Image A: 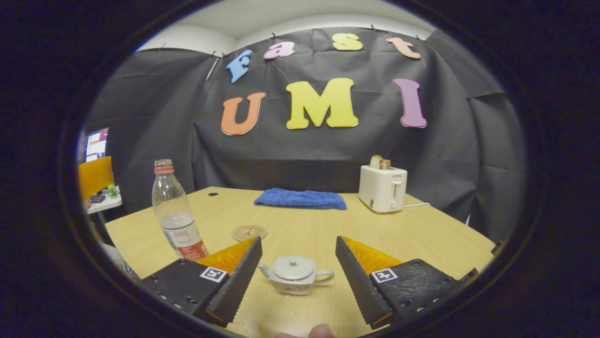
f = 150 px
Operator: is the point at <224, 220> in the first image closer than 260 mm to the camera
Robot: no
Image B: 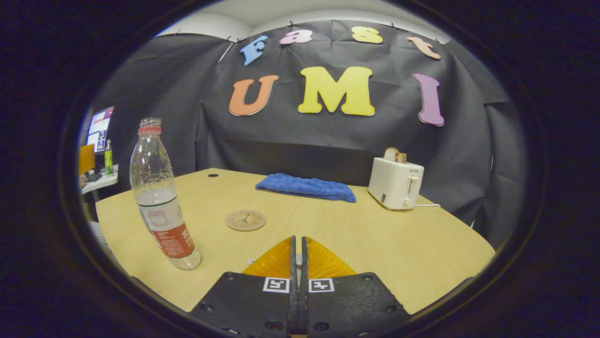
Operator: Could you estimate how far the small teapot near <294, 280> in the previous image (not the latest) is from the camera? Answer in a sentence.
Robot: I'd say 137 mm.
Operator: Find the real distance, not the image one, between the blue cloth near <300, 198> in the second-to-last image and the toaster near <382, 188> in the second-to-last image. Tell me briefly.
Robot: approx 327 mm
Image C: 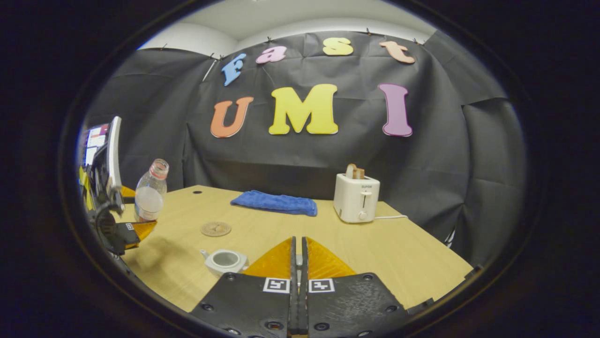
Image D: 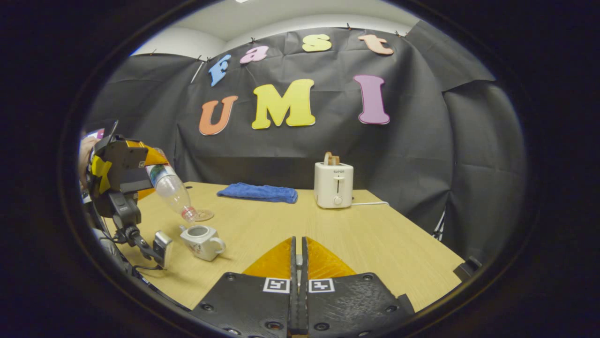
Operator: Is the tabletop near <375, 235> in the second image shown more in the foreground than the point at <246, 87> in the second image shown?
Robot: yes
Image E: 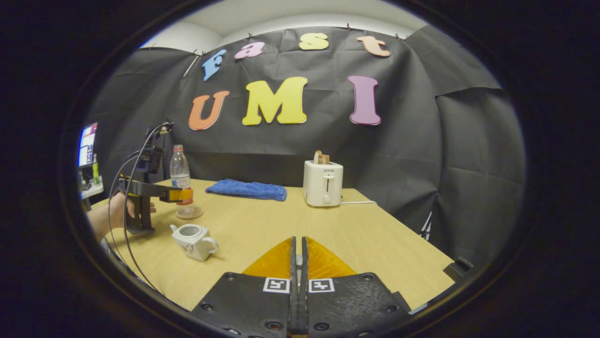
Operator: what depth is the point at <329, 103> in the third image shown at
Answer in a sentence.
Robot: It's 658 mm away.
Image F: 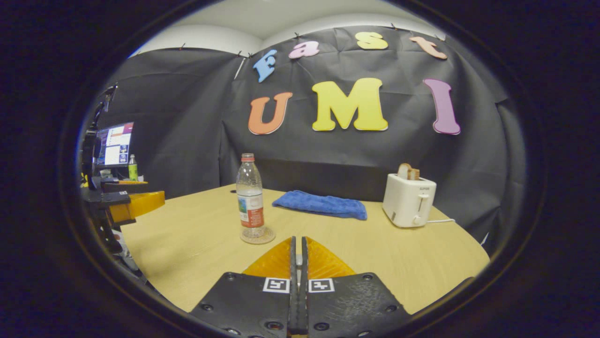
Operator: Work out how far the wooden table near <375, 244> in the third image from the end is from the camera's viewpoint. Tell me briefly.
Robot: 267 mm from the camera.
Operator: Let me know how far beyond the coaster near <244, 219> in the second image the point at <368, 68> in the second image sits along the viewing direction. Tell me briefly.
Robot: Roughly 195 mm farther from the camera.
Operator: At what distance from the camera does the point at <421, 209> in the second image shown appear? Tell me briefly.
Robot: Somewhere near 398 mm.
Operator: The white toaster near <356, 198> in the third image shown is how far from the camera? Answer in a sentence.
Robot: It's roughly 456 mm from the lens.
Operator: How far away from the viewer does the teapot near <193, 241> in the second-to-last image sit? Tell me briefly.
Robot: Estimated at 170 mm.
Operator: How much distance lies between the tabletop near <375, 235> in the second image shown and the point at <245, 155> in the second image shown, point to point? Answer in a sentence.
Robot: I get 738 mm.
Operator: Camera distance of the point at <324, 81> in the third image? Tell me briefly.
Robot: Roughly 653 mm.
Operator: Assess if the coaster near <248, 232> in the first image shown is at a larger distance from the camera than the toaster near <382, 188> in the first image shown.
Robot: no
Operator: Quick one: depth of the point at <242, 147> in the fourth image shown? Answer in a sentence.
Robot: The depth is 791 mm.
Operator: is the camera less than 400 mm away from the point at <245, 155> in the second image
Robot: no
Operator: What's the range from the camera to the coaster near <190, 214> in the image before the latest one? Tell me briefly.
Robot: 354 mm from the camera.
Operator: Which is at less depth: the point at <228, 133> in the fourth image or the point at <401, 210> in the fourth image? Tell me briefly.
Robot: The point at <401, 210> in the fourth image.
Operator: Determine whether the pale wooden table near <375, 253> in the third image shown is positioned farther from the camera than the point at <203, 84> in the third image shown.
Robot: no
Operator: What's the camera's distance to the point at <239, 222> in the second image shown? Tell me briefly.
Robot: Somewhere near 298 mm.
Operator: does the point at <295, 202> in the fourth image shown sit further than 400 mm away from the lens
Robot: yes
